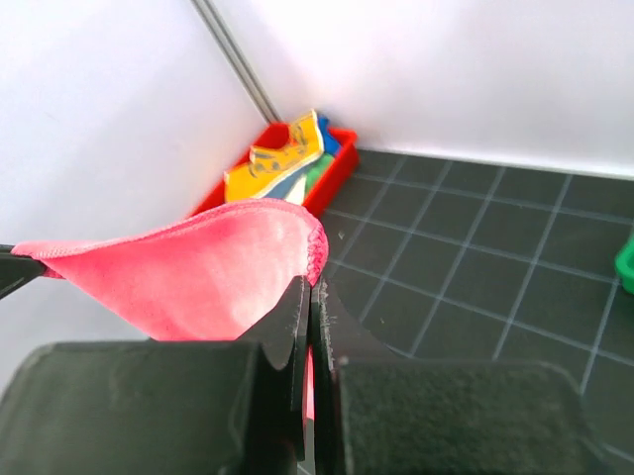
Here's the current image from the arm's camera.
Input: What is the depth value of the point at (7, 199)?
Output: 64.9 cm
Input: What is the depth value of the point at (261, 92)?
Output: 96.5 cm
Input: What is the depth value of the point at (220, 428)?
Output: 3.0 cm
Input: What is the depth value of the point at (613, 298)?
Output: 52.3 cm
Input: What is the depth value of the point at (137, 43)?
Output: 74.1 cm
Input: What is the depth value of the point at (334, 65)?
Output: 78.0 cm
